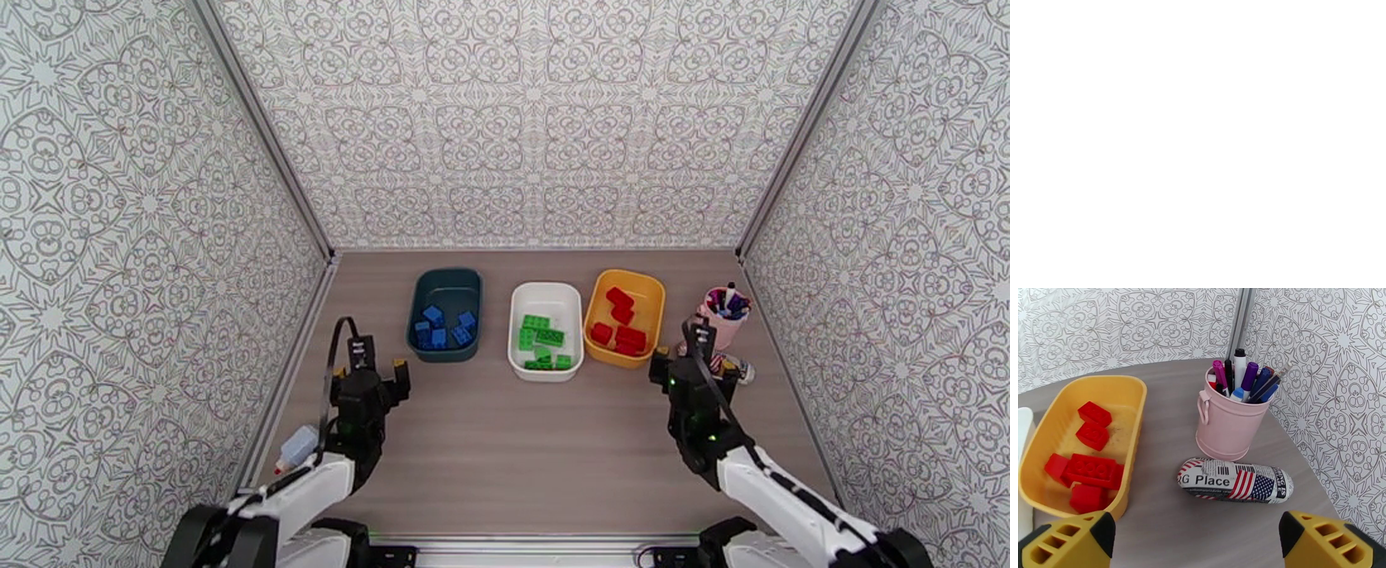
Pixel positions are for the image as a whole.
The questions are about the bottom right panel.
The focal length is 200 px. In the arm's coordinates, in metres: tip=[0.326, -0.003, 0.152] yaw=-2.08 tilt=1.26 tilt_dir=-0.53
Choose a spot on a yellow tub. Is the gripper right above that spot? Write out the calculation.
Yellow tub: pixel (1135, 426)
Where the gripper would land: (1193, 557)
Gap right in the picture ≈ -0.077 m
Gap up in the picture ≈ 0.136 m
Picture right, in the arm's axes = (cos(yaw), sin(yaw)) = (cos(-2.08), sin(-2.08)) = (-0.487, -0.873)
Picture up, in the arm's axes = (-sin(yaw), cos(yaw)) = (0.873, -0.487)
Move = gap right * picture right + gap up * picture up = -0.077 * (-0.487, -0.873) + 0.136 * (0.873, -0.487) = (0.156, 0.001) m
Target = tip + move = (0.326, -0.003) + (0.156, 0.001) = (0.482, -0.002) m
Length of the move = sqrt(0.156^2 + 0.001^2) = 0.156 m
Lined up (within 0.02 m)? 0.156 >= 0.02, so no
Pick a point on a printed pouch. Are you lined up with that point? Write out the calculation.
Printed pouch: pixel (1234, 481)
Where the gripper would land: (1193, 557)
Gap right in the picture ≈ 0.047 m
Gap up in the picture ≈ 0.088 m
Picture right, in the arm's axes = (cos(yaw), sin(yaw)) = (cos(-2.08), sin(-2.08)) = (-0.487, -0.873)
Picture up, in the arm's axes = (-sin(yaw), cos(yaw)) = (0.873, -0.487)
Move = gap right * picture right + gap up * picture up = 0.047 * (-0.487, -0.873) + 0.088 * (0.873, -0.487) = (0.054, -0.084) m
Target = tip + move = (0.326, -0.003) + (0.054, -0.084) = (0.380, -0.087) m
Length of the move = sqrt(0.054^2 + (-0.084)^2) = 0.100 m
Lined up (within 0.02 m)? 0.100 >= 0.02, so no
